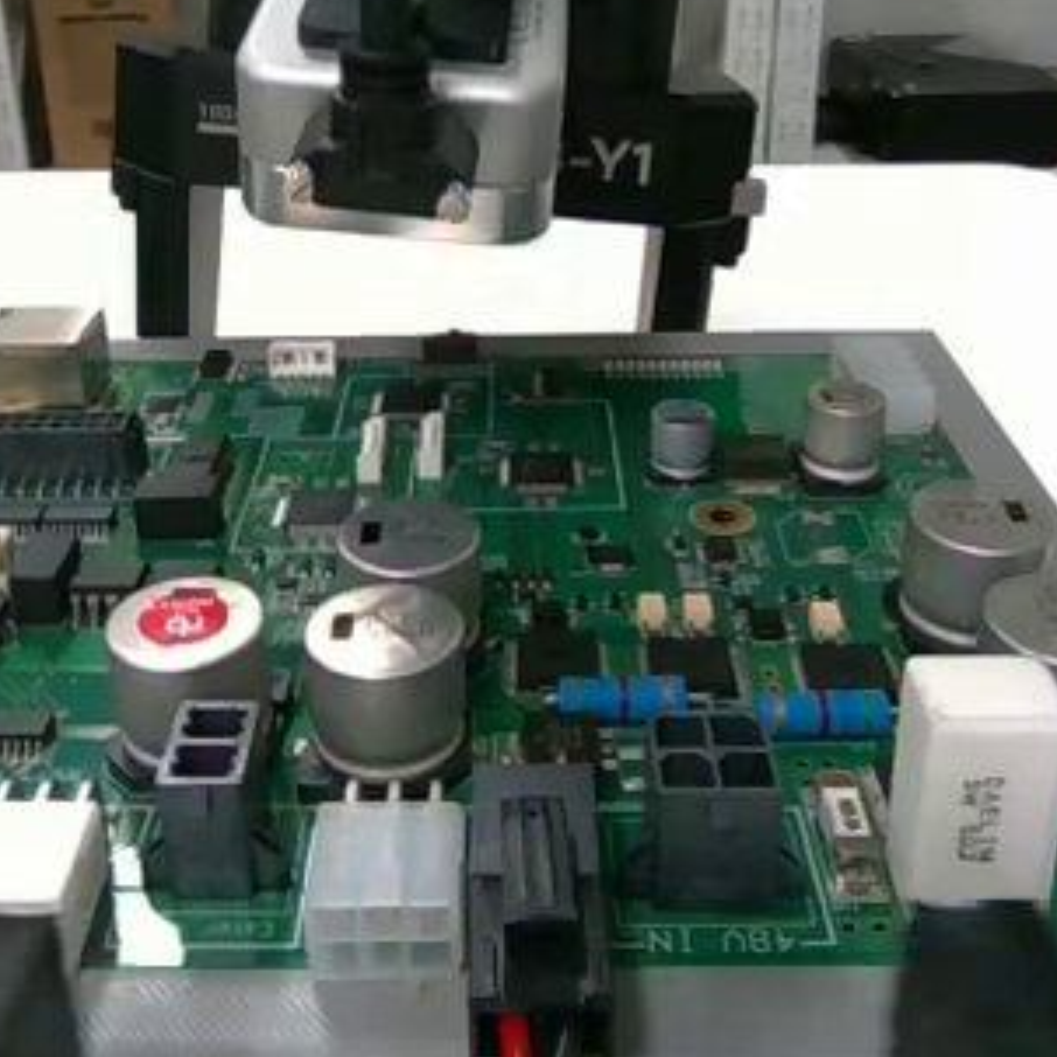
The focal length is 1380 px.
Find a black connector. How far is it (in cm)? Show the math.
Location: (537, 869)
Endpoints: (470, 939), (607, 939)
Size in the image = 607 - 470 = 137 px
Real size ≈ 1.2 cm
Distance = focal length × real size / size in the image = 1380 × 1.2 / 137 = 12.1 cm
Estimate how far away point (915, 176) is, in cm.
85.6
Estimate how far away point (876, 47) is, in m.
2.771
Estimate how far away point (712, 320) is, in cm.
64.0
